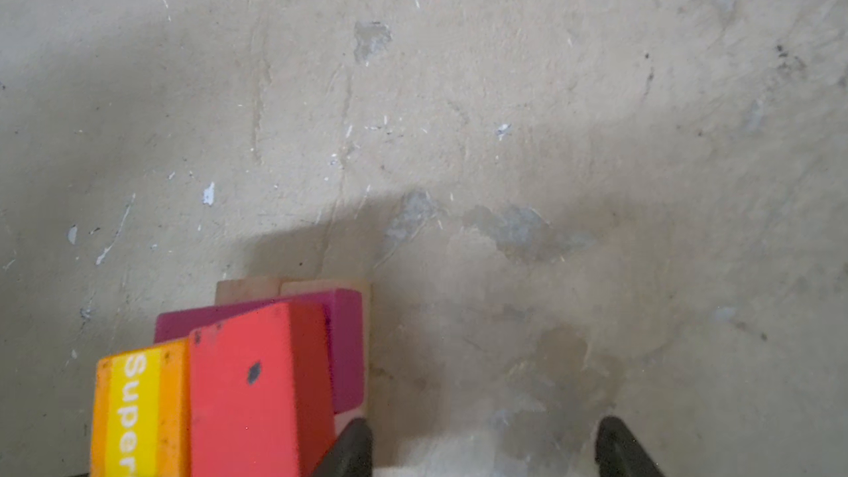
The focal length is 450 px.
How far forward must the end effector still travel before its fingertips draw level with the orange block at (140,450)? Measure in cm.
0.8
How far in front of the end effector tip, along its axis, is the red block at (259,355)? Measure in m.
0.016
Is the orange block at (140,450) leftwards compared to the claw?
yes
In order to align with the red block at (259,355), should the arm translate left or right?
left
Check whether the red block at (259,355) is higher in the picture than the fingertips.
yes
